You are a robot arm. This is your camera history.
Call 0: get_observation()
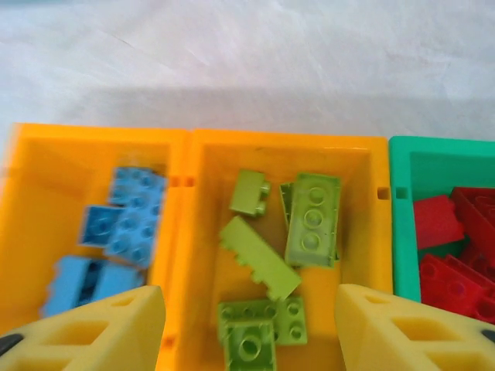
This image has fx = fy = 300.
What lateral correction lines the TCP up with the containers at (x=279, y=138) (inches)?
Right 0.8 inches
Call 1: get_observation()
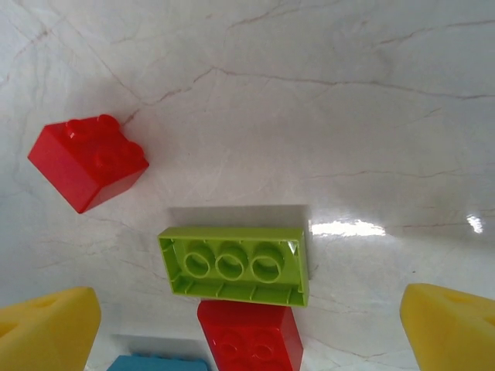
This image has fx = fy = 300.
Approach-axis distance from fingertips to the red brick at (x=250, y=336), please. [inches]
Roughly 0.8 inches
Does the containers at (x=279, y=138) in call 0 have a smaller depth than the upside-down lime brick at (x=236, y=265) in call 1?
No
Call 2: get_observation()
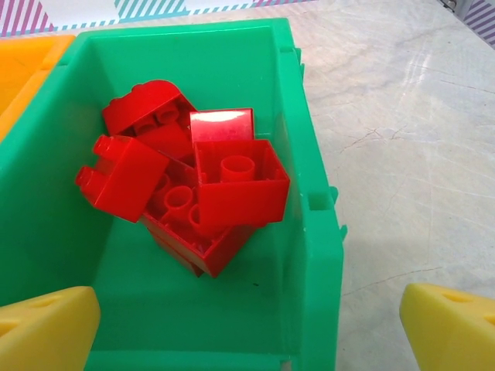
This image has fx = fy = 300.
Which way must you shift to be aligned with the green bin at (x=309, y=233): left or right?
Right
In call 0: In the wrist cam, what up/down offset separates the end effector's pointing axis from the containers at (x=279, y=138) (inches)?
Up 0.7 inches
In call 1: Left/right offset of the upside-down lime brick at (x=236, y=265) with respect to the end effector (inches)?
Left 0.2 inches
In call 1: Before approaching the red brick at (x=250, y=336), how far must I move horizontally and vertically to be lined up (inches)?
Right 0.0 inches, down 1.7 inches
